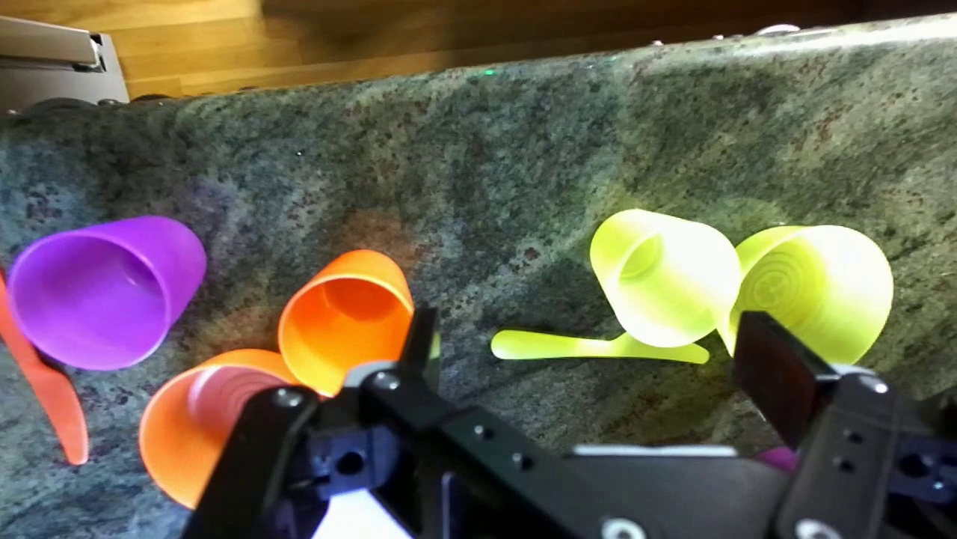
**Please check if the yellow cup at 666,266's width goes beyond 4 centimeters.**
Yep.

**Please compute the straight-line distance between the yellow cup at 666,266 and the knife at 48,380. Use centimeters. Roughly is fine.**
About 44 centimeters, straight-line.

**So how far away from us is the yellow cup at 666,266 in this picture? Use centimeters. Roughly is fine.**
Maybe 38 centimeters.

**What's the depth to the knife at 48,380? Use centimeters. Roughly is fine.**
It's roughly 38 centimeters from the lens.

